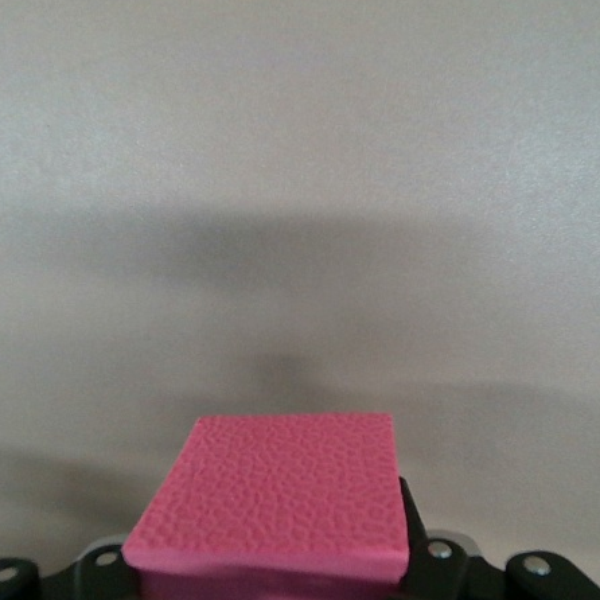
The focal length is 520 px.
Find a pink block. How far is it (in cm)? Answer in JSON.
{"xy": [273, 526], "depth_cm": 10.9}
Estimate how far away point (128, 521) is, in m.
0.28
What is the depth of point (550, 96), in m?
0.20
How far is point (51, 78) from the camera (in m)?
0.24
